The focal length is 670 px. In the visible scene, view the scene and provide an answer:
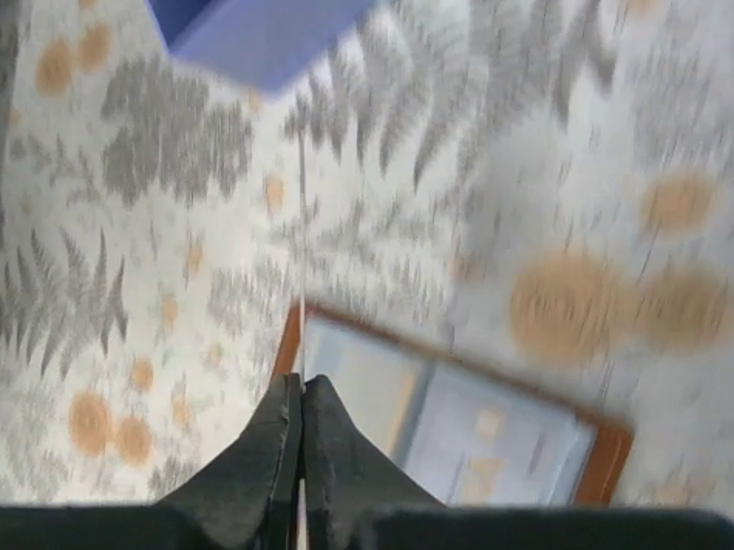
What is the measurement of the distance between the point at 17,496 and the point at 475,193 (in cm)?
36.7

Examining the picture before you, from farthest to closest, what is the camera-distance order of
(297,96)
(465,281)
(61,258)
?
(61,258) > (297,96) > (465,281)

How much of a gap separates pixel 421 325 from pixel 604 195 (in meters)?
0.091

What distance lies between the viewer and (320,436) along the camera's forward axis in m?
0.102

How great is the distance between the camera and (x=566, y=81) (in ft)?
0.901

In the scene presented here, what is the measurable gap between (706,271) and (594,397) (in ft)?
0.197

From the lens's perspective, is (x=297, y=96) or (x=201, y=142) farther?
(x=201, y=142)

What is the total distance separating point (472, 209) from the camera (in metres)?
0.289

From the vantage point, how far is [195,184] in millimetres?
368

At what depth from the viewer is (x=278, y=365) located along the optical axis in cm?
33.1

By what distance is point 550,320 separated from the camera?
0.270m

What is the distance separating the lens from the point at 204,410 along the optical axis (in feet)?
1.159

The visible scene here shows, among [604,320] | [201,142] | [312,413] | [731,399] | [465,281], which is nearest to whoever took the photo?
[312,413]

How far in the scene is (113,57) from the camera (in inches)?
16.06

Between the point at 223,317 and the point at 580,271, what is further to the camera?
the point at 223,317

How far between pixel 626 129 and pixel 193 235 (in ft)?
0.725

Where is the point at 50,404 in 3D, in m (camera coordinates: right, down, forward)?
(-0.208, 0.085, 0.418)

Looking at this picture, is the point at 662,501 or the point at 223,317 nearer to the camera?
the point at 662,501

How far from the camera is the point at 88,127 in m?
0.416

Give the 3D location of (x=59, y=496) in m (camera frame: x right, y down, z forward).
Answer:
(-0.199, 0.143, 0.408)

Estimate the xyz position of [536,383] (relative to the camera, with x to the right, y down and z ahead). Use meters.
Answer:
(0.067, 0.043, 0.270)

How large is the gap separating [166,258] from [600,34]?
24.4 cm

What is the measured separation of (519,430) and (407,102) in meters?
0.151
